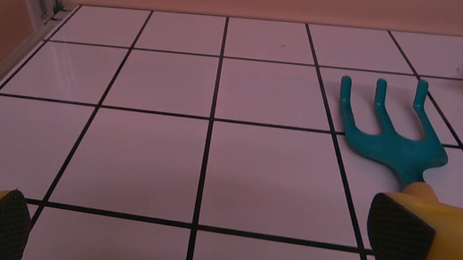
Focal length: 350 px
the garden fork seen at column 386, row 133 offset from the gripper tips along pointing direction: 16.2 cm.
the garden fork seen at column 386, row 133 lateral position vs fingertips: 15.1 cm to the right.
